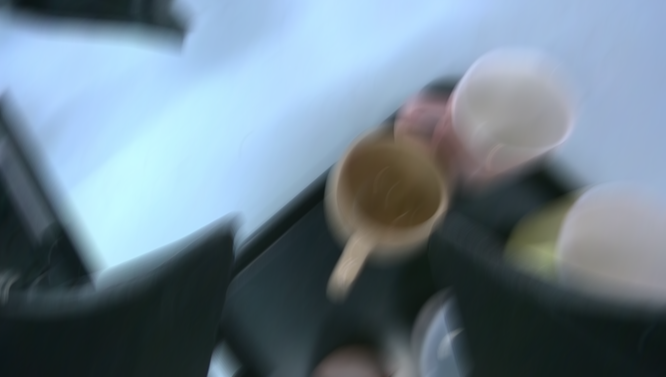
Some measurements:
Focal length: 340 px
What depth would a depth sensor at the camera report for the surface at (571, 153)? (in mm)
approx. 342 millimetres
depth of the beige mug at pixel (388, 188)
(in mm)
approx. 318 millimetres
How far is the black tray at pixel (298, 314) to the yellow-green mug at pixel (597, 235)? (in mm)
approx. 248 millimetres
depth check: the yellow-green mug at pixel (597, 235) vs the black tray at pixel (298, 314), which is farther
the black tray
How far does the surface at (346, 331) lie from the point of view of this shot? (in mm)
approx. 312 millimetres
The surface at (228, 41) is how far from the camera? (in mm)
approx. 388 millimetres
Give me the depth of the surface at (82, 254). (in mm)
approx. 345 millimetres
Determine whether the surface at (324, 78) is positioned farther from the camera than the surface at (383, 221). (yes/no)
yes
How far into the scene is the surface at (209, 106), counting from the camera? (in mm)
approx. 371 millimetres
